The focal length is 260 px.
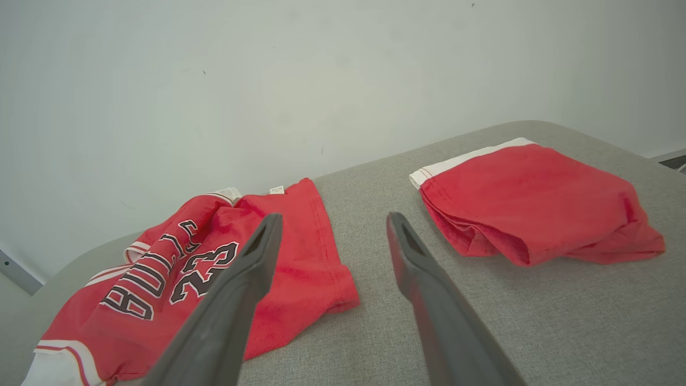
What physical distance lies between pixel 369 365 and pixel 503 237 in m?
0.139

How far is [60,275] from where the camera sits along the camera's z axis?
490mm

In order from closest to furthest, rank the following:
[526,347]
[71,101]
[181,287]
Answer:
[526,347], [181,287], [71,101]

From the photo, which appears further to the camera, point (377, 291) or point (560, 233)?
point (377, 291)

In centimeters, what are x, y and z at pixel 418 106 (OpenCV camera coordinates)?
(17.2, -19.2, 59.5)

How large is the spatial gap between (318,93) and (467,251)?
468mm

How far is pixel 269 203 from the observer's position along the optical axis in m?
0.408

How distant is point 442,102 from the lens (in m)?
0.593

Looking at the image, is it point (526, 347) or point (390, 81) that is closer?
point (526, 347)

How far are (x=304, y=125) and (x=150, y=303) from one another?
44.3 centimetres

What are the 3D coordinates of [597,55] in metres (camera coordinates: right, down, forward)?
(0.568, -0.303, 0.556)

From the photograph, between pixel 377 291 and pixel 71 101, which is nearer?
pixel 377 291

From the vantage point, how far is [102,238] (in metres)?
0.755

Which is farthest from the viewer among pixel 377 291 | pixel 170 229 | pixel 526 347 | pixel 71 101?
pixel 71 101

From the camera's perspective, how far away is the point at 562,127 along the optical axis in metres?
0.432

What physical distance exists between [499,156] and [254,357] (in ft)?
1.007

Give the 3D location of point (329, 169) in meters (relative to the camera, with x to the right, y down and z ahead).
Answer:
(-0.032, -0.054, 0.662)

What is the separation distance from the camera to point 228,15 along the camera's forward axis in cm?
50.1

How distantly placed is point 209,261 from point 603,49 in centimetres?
87.7

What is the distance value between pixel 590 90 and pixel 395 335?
0.754 m

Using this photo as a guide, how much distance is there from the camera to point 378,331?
21.2cm

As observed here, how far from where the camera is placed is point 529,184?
249mm

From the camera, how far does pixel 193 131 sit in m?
0.606
